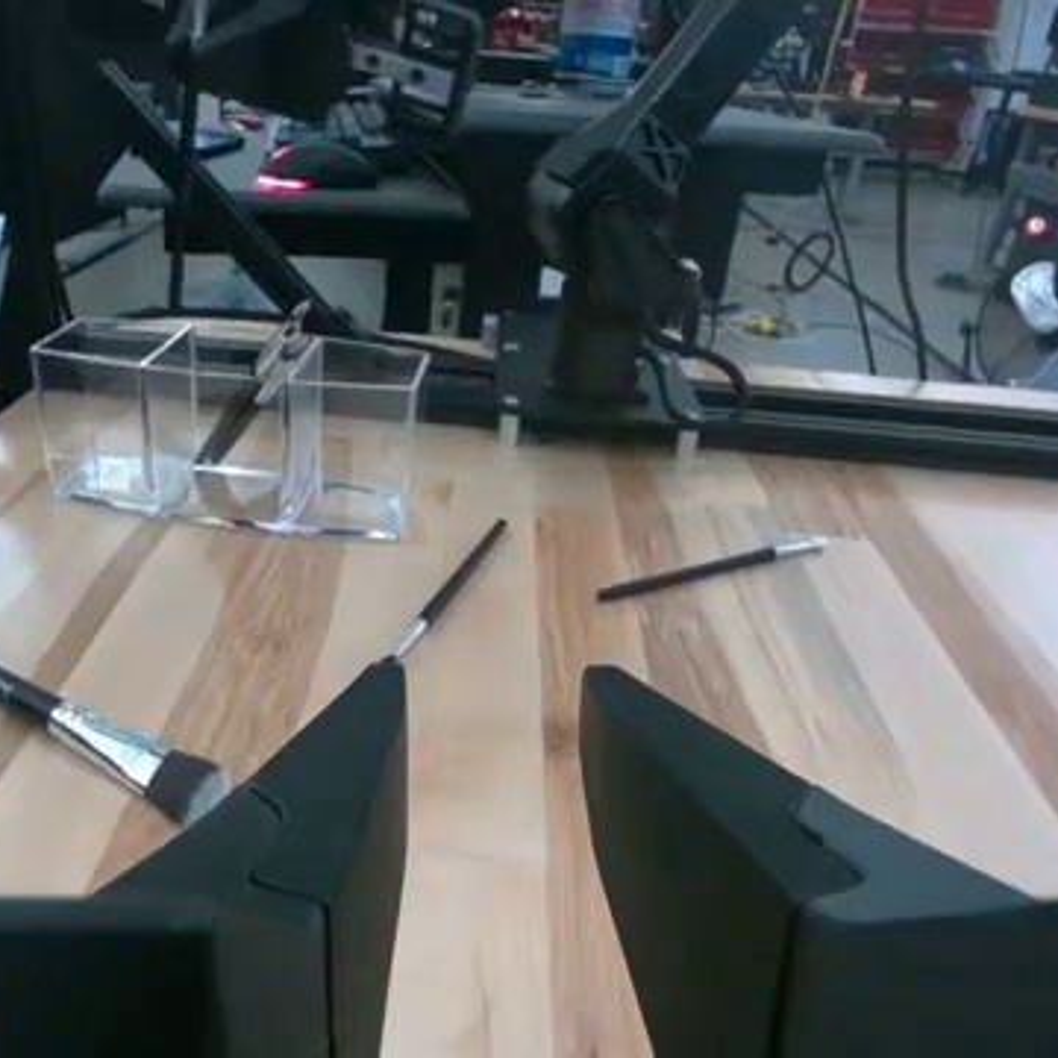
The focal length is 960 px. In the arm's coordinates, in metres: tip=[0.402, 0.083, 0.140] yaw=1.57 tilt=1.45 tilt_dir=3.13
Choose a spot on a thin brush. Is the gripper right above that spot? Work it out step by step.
Thin brush: pixel (248, 389)
Going straight down, the gripper lands: below the picture
Gap right in the picture ≈ -0.072 m
Gap up in the picture ≈ 0.320 m
Picture right, in the arm's axes = (cos(yaw), sin(yaw)) = (cos(1.57), sin(1.57)) = (0.001, 1.000)
Picture up, in the arm's axes = (-sin(yaw), cos(yaw)) = (-1.000, 0.001)
Move = gap right × picture right + gap up × picture up = -0.072 × (0.001, 1.000) + 0.320 × (-1.000, 0.001) = (-0.320, -0.072) m
Goal = tip + move = (0.402, 0.083) + (-0.320, -0.072) = (0.082, 0.011) m
Distance to move = √((-0.320)² + (-0.072)²) = 0.328 m
Lined up (within 0.02 m)? 0.328 ≥ 0.02, so no
